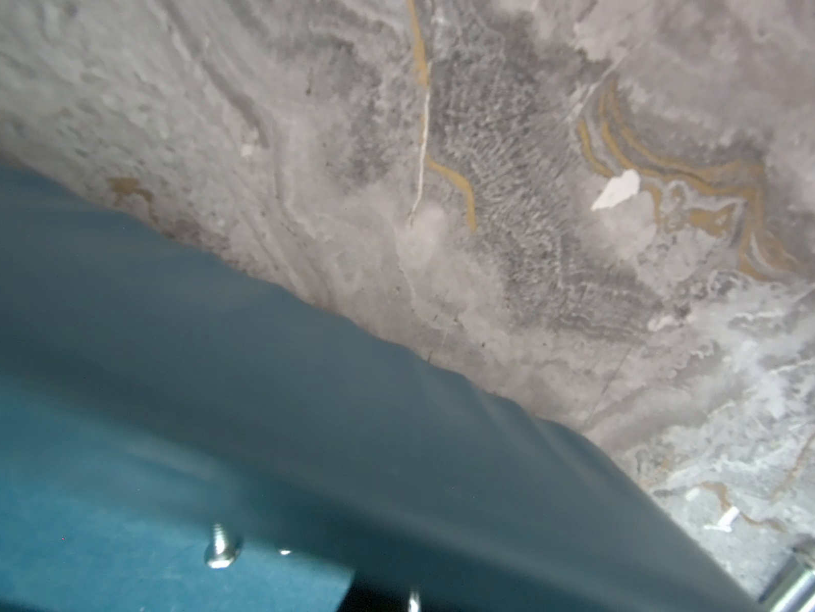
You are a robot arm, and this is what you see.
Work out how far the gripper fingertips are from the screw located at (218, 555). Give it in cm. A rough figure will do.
6 centimeters.
